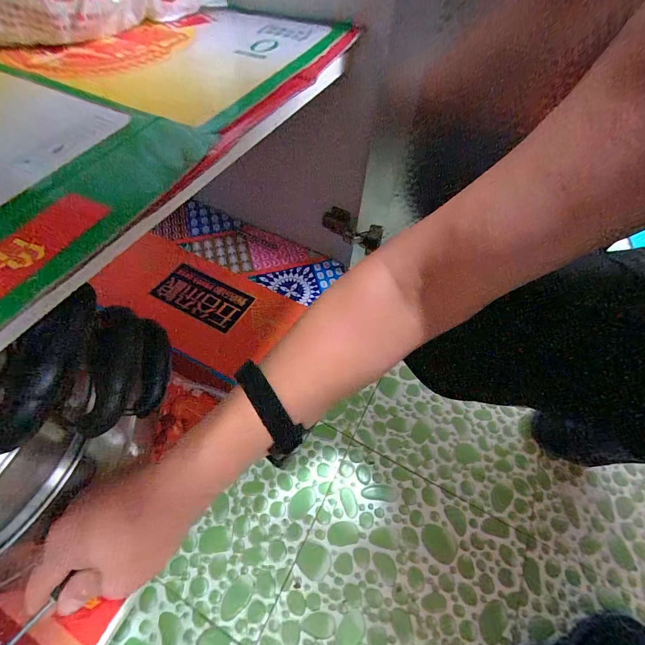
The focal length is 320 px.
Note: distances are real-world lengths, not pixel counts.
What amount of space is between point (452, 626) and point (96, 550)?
1.492 feet

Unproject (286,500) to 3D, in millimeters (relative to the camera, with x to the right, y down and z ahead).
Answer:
(-55, 274, 498)

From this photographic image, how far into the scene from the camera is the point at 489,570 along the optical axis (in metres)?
0.46

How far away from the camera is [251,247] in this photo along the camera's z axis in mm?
603

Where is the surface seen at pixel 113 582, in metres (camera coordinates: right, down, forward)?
(-0.149, 0.185, 0.231)

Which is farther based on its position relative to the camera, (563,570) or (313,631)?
(563,570)

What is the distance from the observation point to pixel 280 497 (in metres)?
0.50

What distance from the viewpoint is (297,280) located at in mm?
567

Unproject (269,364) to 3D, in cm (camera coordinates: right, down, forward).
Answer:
(-4.5, 3.6, 27.7)

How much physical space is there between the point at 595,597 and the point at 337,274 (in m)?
0.60

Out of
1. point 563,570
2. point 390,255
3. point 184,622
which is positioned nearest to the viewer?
point 390,255

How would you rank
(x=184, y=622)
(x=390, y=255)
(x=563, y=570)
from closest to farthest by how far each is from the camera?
(x=390, y=255) < (x=184, y=622) < (x=563, y=570)

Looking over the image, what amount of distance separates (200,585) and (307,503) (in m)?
0.17

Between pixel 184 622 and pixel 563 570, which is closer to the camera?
pixel 184 622

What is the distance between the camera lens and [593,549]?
480 millimetres

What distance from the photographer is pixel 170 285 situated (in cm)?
54.3

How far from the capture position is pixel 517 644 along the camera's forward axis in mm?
420

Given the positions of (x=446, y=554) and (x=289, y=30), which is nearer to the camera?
(x=289, y=30)

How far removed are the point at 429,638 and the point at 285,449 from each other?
372 mm

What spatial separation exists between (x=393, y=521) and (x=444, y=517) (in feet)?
0.26

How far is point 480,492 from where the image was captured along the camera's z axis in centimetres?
51.8

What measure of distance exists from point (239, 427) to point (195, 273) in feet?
1.24

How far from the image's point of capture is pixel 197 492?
25.2cm
